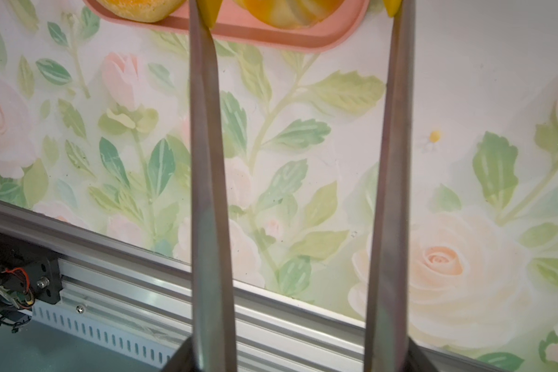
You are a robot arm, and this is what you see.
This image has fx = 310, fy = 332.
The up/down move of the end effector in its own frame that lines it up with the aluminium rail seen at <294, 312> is 162 mm down.
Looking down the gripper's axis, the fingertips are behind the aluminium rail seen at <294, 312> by 149 mm.
